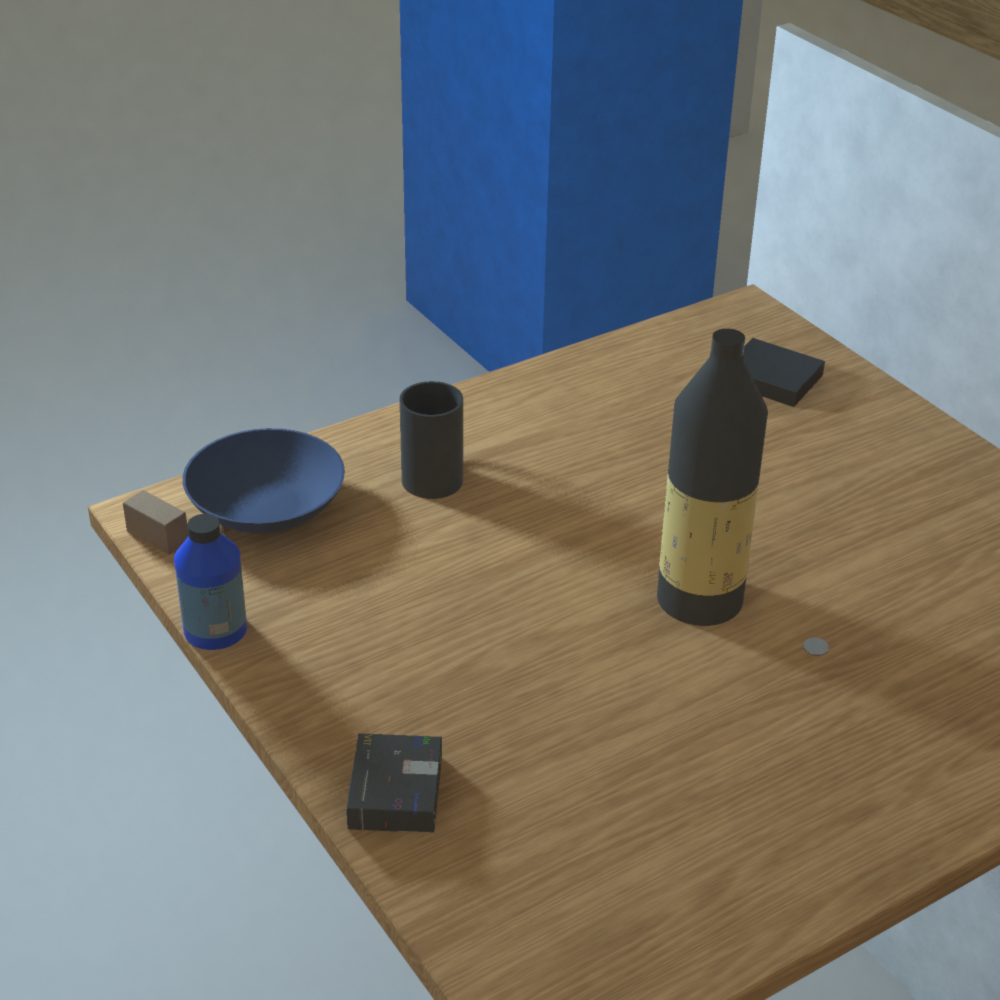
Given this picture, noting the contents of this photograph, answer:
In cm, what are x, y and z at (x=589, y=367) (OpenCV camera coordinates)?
(11.0, -16.2, 208.0)

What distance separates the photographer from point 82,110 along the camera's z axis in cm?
487.0

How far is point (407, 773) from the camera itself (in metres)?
1.495

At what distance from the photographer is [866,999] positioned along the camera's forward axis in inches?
96.92

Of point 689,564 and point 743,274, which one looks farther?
point 743,274

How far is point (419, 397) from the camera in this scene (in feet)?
6.090

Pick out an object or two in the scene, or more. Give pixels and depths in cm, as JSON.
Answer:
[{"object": "mug", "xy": [431, 439], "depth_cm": 181.4}]

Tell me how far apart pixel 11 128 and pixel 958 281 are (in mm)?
3506

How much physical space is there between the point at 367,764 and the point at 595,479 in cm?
52.0

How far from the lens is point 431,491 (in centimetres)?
185.6

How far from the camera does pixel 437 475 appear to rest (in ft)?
6.048

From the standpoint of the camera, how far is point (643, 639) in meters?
1.682

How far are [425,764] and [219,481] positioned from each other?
0.499m

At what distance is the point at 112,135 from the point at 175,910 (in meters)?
2.781

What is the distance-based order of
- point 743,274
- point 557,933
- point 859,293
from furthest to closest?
1. point 743,274
2. point 859,293
3. point 557,933

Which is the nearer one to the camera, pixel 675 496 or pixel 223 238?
pixel 675 496

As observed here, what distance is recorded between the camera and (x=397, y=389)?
3.730 meters

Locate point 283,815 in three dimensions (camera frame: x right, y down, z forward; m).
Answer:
(-0.348, 0.507, 2.730)
